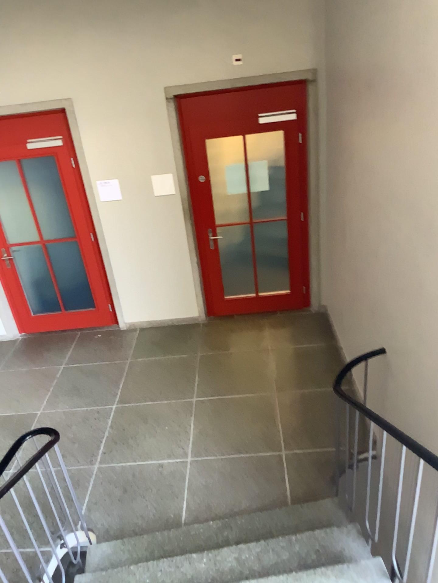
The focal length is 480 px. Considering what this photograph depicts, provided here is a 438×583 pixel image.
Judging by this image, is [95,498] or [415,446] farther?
[95,498]

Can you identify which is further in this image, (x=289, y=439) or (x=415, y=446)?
(x=289, y=439)

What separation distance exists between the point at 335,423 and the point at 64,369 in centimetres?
286

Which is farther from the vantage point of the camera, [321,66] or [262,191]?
[262,191]

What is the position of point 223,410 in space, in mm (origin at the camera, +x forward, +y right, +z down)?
(4172, 32, 1037)

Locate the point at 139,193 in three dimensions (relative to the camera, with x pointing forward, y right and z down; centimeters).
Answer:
(482, -80, -96)

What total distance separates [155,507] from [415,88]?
299 centimetres

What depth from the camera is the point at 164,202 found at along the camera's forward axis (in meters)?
4.83

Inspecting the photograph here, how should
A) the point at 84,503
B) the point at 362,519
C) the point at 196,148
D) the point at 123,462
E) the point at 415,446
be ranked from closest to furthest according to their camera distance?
the point at 415,446, the point at 362,519, the point at 84,503, the point at 123,462, the point at 196,148

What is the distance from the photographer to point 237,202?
495 centimetres

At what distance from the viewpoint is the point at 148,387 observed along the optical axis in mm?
4555

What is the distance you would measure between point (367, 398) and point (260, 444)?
2.98ft

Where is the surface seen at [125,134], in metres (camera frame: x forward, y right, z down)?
(4.53, -0.88, -1.46)

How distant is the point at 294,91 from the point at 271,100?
22 cm

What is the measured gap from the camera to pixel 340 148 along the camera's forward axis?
153 inches

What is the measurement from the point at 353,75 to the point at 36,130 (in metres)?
2.95

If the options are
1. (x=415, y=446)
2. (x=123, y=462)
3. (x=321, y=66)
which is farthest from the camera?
(x=321, y=66)

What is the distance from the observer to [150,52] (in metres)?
4.20

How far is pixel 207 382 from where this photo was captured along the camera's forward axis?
454 cm

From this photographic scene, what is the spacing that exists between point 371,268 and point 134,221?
8.54 ft

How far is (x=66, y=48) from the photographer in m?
4.20

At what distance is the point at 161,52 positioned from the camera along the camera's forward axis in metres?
4.20

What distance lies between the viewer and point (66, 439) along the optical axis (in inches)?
157
